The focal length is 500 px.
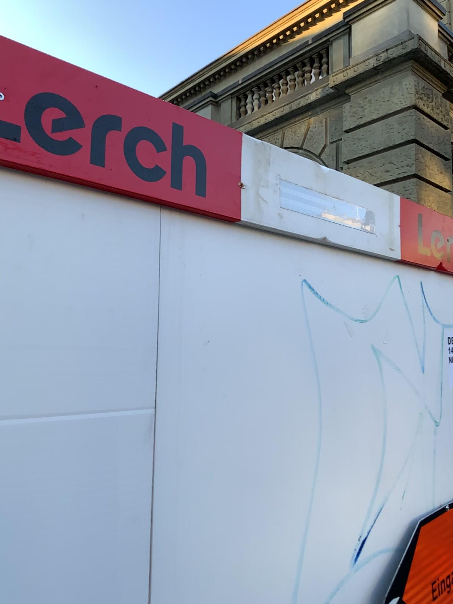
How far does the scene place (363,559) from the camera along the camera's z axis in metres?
1.00

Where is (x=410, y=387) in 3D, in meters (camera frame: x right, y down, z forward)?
(0.44, 0.22, 1.19)

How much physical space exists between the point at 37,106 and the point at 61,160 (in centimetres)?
7

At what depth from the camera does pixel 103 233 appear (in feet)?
2.19

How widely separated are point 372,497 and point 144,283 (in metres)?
0.68

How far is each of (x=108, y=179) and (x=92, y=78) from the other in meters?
0.13

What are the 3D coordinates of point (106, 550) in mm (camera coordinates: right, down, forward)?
(-152, 323, 638)

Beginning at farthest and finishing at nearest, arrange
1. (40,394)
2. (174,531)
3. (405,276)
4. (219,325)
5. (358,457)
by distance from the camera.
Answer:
(405,276) → (358,457) → (219,325) → (174,531) → (40,394)

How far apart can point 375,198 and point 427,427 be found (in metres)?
0.55

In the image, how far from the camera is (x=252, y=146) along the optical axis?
84cm

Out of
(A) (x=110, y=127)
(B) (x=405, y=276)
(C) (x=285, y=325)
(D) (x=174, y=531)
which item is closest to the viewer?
(A) (x=110, y=127)

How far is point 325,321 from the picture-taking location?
97cm

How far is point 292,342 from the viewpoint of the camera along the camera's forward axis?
91cm

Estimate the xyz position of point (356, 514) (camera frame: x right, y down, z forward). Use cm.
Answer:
(26, 44, 100)

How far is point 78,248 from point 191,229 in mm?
196

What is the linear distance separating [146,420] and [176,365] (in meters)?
0.09

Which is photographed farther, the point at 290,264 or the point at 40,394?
the point at 290,264

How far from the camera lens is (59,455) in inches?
23.9

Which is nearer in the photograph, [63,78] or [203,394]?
[63,78]

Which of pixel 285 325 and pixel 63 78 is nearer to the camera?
pixel 63 78

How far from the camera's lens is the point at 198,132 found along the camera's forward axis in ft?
2.50

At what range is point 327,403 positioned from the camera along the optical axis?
95 centimetres

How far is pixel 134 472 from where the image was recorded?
0.67 metres
